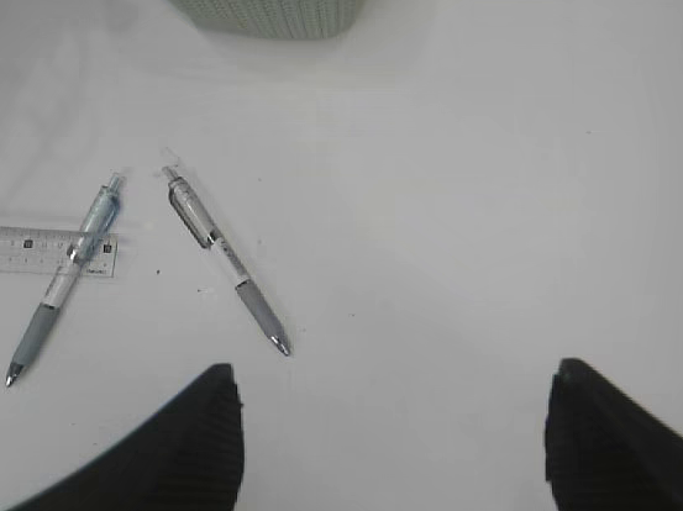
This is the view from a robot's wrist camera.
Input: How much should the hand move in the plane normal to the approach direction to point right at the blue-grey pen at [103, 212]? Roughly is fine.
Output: It's 19 centimeters left and 7 centimeters down.
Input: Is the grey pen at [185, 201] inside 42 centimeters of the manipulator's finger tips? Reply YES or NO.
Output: YES
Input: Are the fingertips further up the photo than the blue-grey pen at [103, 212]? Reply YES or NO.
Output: NO.
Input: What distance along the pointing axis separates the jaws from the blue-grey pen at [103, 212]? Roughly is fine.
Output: 29 centimeters more.
